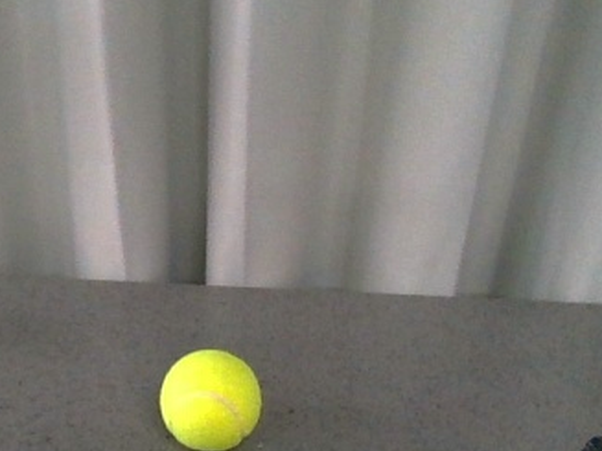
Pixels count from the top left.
- Give me the range from the camera to pixel (x=575, y=104). Use millimeters. Leave out the unit.
= 665
- Which one's further back, pixel (x=429, y=2) or pixel (x=542, y=221)?
= pixel (x=542, y=221)
- Report the depth value at pixel (x=148, y=300). Use millimeters. Leave out the unit.
= 661
- Does pixel (x=65, y=32) appear deeper in the image than pixel (x=599, y=269)? True or false?
= false
